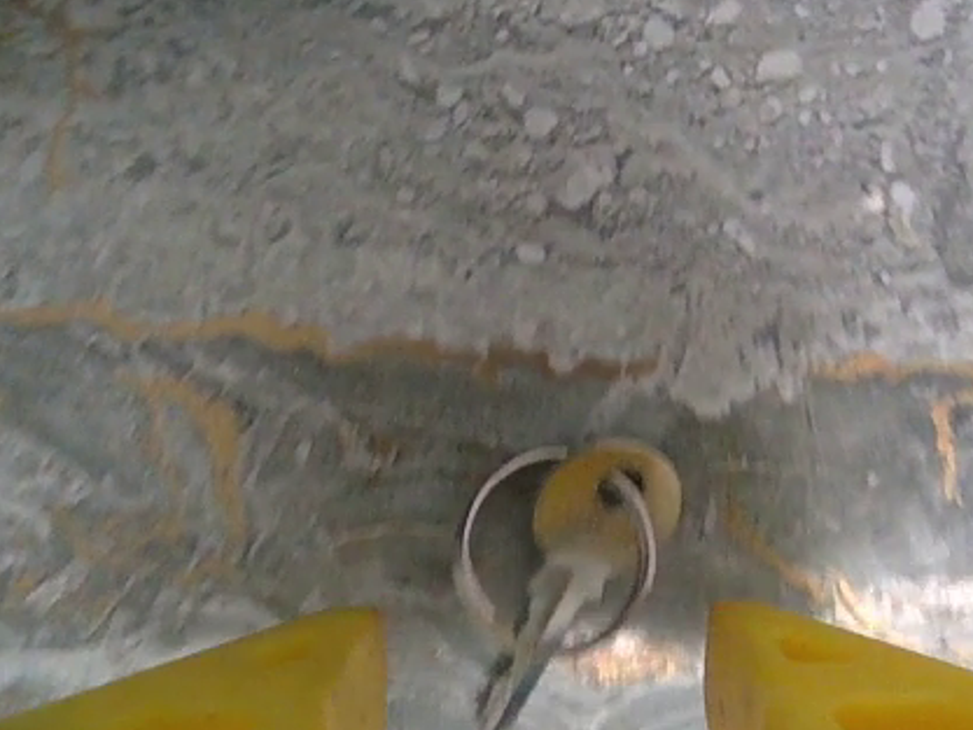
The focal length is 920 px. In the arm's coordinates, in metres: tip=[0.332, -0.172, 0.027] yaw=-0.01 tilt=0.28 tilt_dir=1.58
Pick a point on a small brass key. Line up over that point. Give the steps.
Small brass key: at (589, 535)
Where the gripper would land: (542, 604)
Error right in the picture ≈ 0.005 m
Error up in the picture ≈ 0.009 m
Picture right, in the arm's axes = (cos(yaw), sin(yaw)) = (cos(-0.01), sin(-0.01)) = (1.000, -0.010)
Picture up, in the arm's axes = (-sin(yaw), cos(yaw)) = (0.010, 1.000)
Move = error right × picture right + error up × picture up = 0.005 × (1.000, -0.010) + 0.009 × (0.010, 1.000) = (0.005, 0.009) m
Target = tip + move = (0.332, -0.172) + (0.005, 0.009) = (0.337, -0.163) m
Distance to move = √(0.005² + 0.009²) = 0.010 m
Already lined up (within 0.02 m)? 0.010 < 0.02, so yes
